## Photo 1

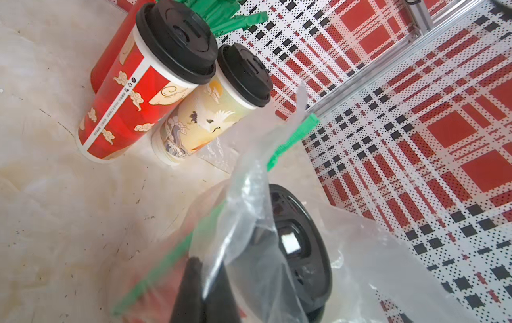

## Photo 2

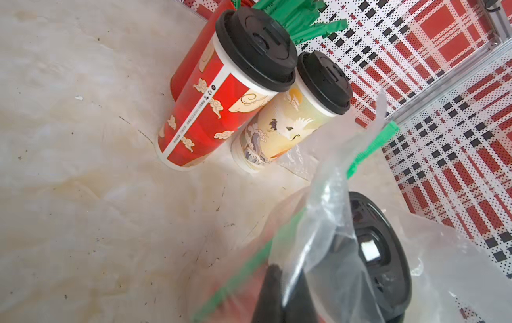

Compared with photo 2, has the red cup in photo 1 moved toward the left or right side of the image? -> Left
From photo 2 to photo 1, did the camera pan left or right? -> Right
